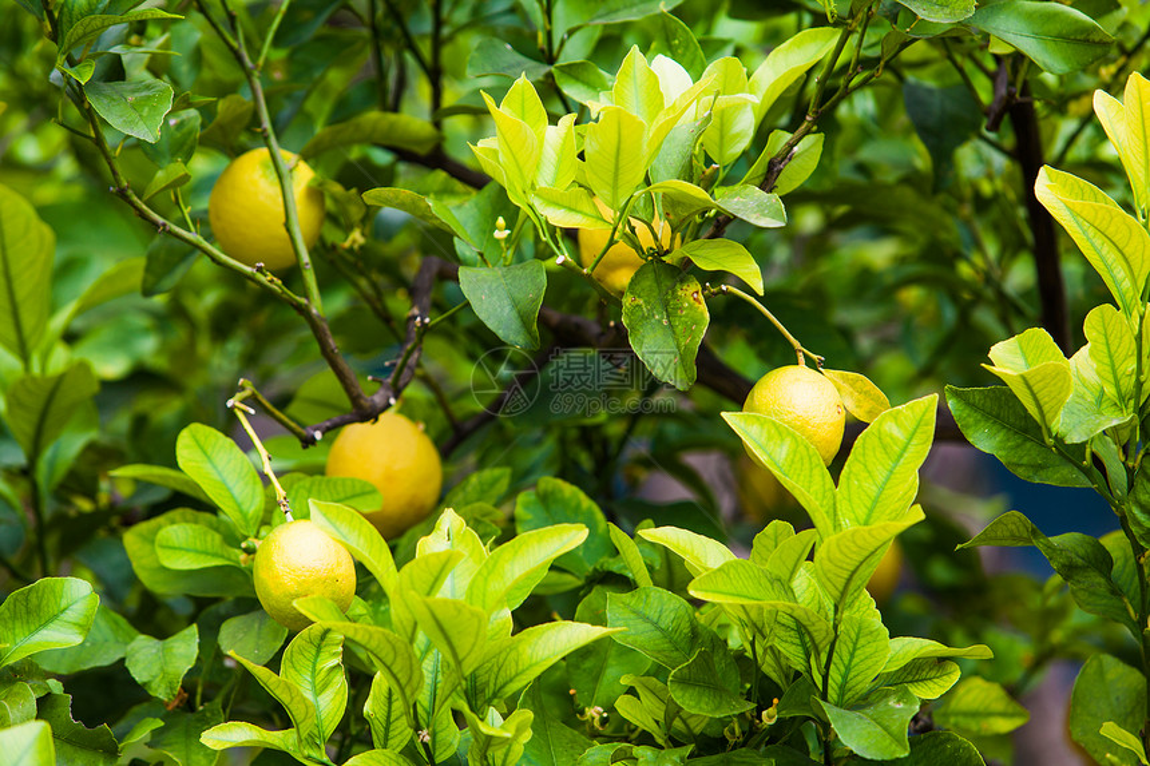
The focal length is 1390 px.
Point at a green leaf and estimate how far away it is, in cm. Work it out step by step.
Pixel: (1067, 563)
Endpoints: (995, 519), (1138, 628)
Size in the image = √((1138 − 995)² + (628 − 519)²) = 180 px
Physical size ≈ 8.8 cm
Depth = focal length × physical size ÷ size in the image = 1390 × 8.8 ÷ 180 = 68.0 cm
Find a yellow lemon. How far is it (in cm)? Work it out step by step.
Pixel: (391, 469)
Endpoints: (357, 423), (425, 518)
Size in the image = √((425 − 357)² + (518 − 423)²) = 117 px
Physical size ≈ 7.2 cm
Depth = focal length × physical size ÷ size in the image = 1390 × 7.2 ÷ 117 = 85.5 cm
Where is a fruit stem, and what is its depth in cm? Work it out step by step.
Pixel: (261, 449)
Endpoints: (234, 396), (292, 520)
Size in the image = √((292 − 234)² + (520 − 396)²) = 137 px
Physical size ≈ 7.4 cm
Depth = focal length × physical size ÷ size in the image = 1390 × 7.4 ÷ 137 = 75.1 cm
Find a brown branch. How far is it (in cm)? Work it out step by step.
Pixel: (1039, 225)
Endpoints: (1023, 86), (1066, 353)
Size in the image = √((1066 − 1023)² + (353 − 86)²) = 270 px
Physical size ≈ 18.7 cm
Depth = focal length × physical size ÷ size in the image = 1390 × 18.7 ÷ 270 = 96.3 cm
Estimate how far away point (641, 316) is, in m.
0.683
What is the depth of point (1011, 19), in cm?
72.4
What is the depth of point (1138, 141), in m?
0.661
